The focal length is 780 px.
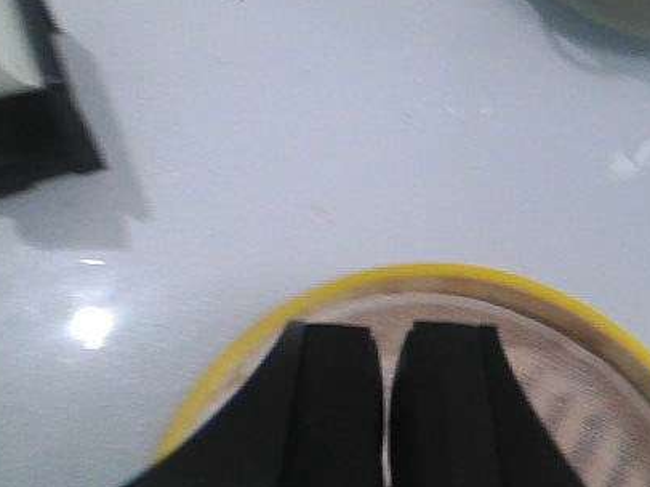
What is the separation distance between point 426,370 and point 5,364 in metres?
0.370

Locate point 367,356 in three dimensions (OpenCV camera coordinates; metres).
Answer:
(0.006, 0.015, 0.106)

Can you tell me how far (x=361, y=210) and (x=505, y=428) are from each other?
0.375 m

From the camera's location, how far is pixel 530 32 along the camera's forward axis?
0.523 metres

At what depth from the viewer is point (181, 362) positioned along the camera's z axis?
0.424 m

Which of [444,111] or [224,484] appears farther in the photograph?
[444,111]

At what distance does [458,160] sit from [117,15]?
245mm

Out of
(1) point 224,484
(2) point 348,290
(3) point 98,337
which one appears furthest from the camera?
(3) point 98,337

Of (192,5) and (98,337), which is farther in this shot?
(192,5)

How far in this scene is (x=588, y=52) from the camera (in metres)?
0.515

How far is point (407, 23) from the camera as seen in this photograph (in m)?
0.527

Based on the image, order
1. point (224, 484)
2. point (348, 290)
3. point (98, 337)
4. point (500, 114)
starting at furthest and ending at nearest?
point (500, 114) → point (98, 337) → point (348, 290) → point (224, 484)

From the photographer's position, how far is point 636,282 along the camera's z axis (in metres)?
0.442

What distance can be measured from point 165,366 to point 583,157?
0.277m

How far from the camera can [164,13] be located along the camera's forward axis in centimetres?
52.7

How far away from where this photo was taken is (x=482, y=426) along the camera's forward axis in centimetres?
9.1

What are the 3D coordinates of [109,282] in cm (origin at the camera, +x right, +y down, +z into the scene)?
(-11.7, 2.1, 44.3)

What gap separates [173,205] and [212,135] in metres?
0.053

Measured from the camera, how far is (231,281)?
44.4cm

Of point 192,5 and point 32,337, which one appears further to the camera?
point 192,5

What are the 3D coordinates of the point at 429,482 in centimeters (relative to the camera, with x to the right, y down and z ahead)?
(1.1, 2.5, 8.2)

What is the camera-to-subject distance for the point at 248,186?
0.470 meters

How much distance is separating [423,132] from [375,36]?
3.24 inches
